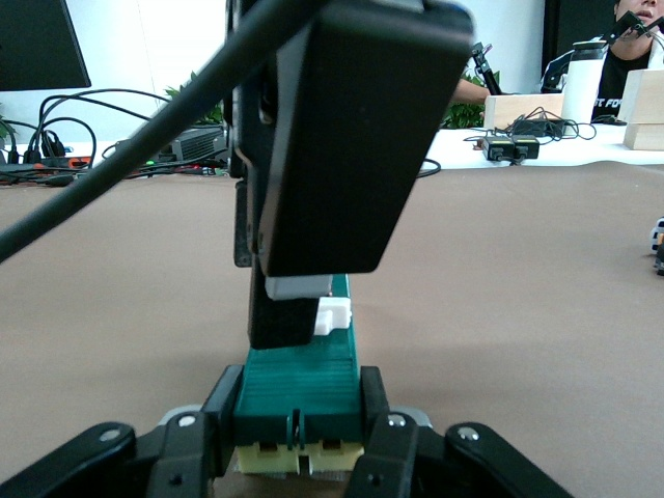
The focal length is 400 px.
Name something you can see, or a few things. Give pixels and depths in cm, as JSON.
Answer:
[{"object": "block", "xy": [334, 316], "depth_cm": 16.1}]

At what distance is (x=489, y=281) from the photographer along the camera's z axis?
27.5 cm

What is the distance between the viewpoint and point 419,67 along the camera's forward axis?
0.265 feet

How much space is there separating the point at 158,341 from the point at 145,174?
0.507m

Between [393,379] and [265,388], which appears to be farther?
[393,379]

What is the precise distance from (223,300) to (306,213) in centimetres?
18.3

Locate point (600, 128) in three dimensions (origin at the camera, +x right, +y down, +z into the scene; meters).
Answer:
(0.742, -0.352, 1.115)

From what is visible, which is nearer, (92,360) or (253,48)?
(253,48)

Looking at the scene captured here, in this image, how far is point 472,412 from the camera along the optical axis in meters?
0.167

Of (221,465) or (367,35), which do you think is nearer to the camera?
(367,35)

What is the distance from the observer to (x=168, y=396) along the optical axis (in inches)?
7.19

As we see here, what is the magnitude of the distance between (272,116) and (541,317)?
20.0 cm

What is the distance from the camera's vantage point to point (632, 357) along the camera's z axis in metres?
0.195

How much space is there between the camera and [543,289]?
0.261 meters

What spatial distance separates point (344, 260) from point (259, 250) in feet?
0.081

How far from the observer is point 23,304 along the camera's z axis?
0.270 meters

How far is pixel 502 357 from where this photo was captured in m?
0.199

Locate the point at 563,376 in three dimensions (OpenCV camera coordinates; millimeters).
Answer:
(106, 57, 185)
